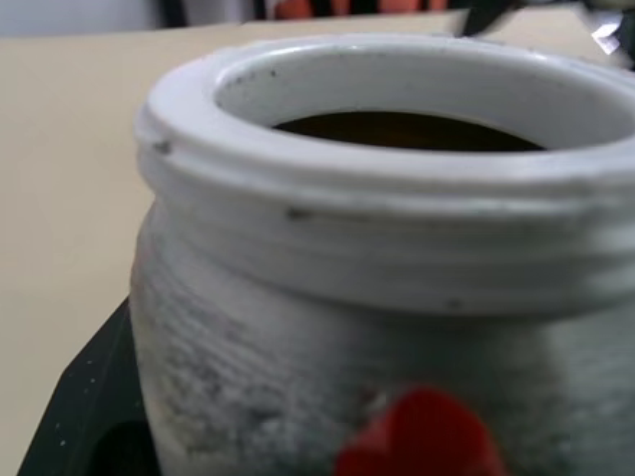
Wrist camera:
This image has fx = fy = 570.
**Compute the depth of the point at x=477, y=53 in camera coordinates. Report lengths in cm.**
Estimated at 6.9 cm.

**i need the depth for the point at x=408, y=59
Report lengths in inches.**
Depth: 2.7 in.

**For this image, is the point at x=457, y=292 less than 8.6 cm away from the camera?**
yep

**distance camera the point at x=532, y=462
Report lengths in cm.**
Maybe 5.7 cm.

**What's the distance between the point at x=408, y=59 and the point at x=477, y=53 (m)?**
They're about 0.008 m apart.

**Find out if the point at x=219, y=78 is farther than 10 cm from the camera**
nope

